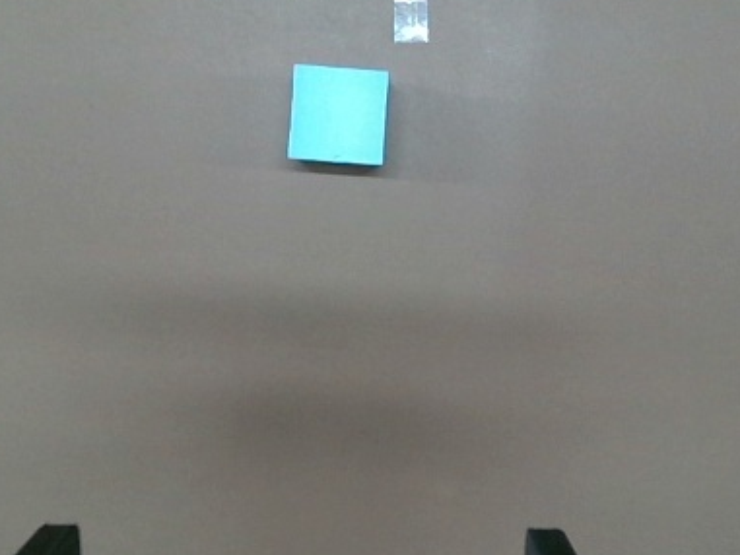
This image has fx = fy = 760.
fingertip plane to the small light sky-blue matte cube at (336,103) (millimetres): 341
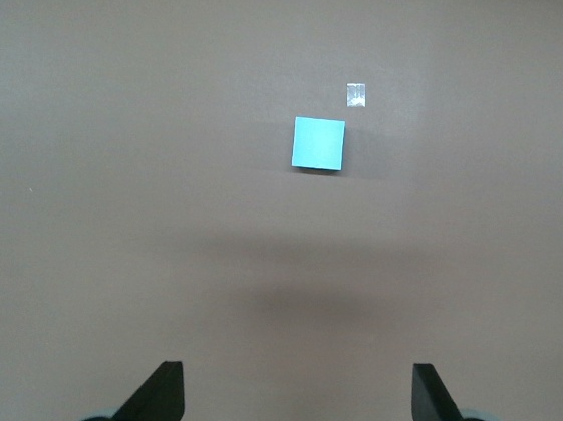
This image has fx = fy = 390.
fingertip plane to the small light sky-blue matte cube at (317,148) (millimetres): 338
